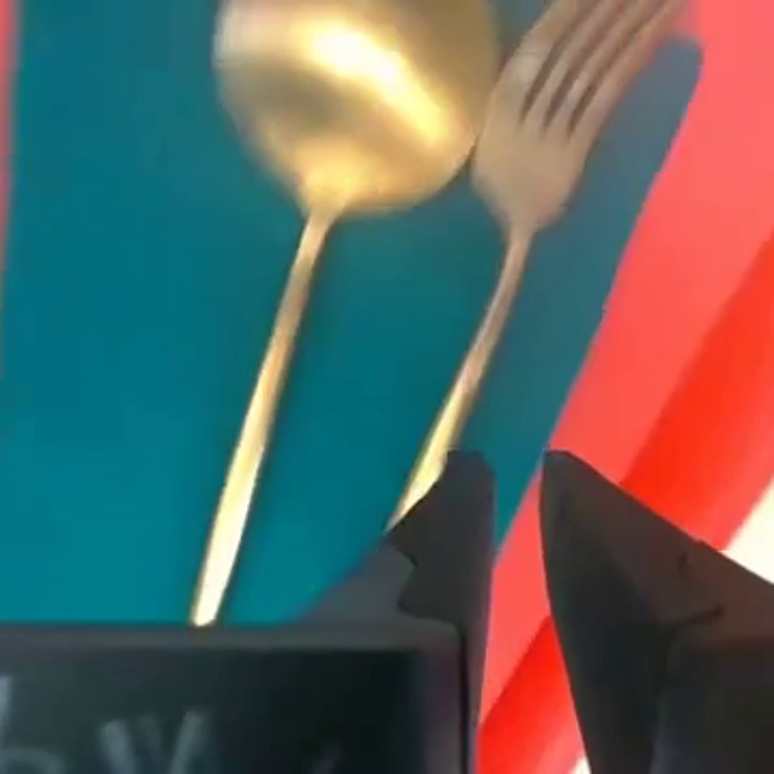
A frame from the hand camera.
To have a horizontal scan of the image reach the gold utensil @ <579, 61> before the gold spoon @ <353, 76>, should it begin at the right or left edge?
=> right
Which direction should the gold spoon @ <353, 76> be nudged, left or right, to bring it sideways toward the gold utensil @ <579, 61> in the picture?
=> right
